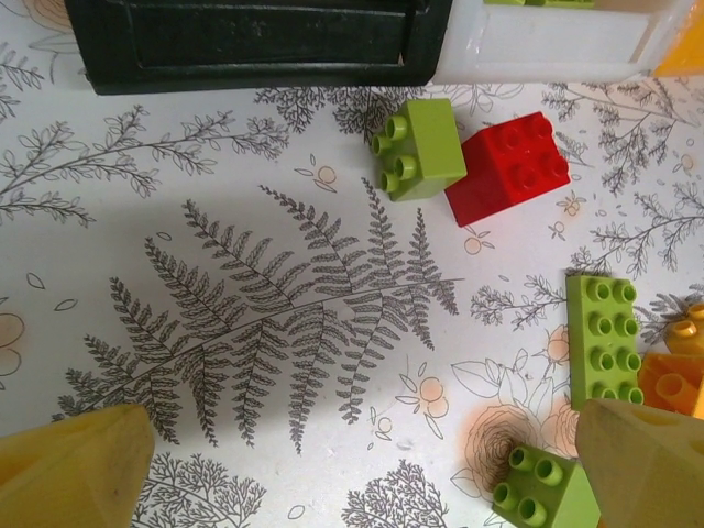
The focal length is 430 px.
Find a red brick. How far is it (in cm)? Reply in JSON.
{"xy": [508, 167], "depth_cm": 16.1}
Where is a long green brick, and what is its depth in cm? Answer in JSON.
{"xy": [603, 339], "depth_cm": 19.9}
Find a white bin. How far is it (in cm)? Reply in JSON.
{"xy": [550, 55], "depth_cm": 17.7}
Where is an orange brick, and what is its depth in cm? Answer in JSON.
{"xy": [675, 380], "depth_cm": 19.8}
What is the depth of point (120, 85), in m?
0.132
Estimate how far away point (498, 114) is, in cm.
21.2
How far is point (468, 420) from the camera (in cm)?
18.3
